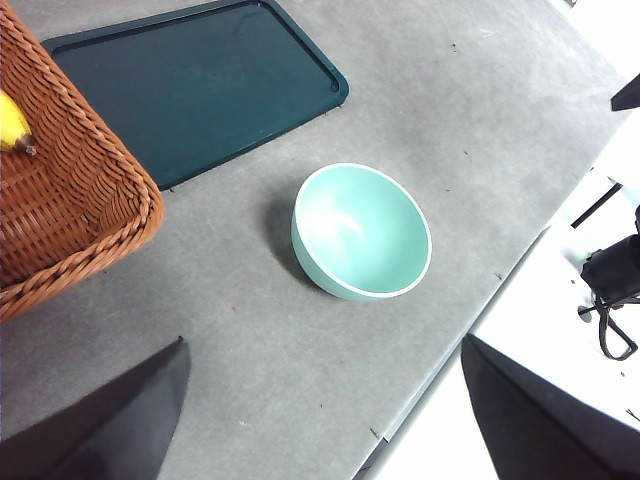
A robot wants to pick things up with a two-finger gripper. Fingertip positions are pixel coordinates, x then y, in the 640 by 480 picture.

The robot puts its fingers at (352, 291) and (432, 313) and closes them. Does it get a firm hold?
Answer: No

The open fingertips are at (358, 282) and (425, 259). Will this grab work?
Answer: No

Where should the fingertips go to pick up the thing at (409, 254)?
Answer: [[358, 241], [433, 269]]

